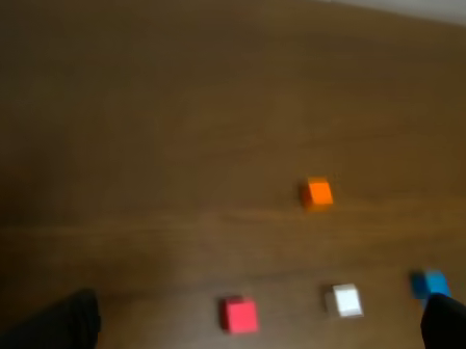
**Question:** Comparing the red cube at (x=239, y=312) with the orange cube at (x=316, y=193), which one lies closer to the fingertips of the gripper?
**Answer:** the red cube

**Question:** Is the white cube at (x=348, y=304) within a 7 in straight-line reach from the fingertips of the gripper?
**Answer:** nope

